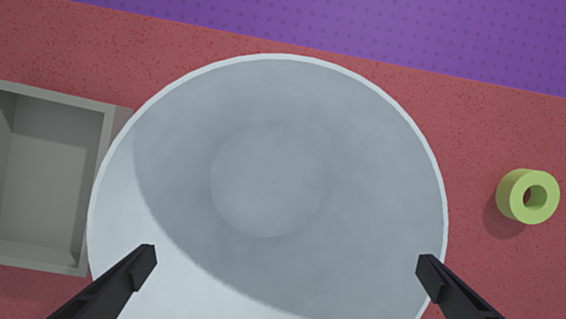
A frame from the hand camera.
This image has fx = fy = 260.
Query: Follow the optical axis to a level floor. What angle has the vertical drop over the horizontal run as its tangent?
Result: 82 degrees
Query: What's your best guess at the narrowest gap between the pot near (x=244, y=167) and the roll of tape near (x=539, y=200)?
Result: 20.3 cm
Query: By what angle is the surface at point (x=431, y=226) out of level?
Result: 90 degrees
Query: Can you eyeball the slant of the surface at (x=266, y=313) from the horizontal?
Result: 86 degrees
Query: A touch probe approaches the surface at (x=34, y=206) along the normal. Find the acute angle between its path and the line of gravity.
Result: 0 degrees
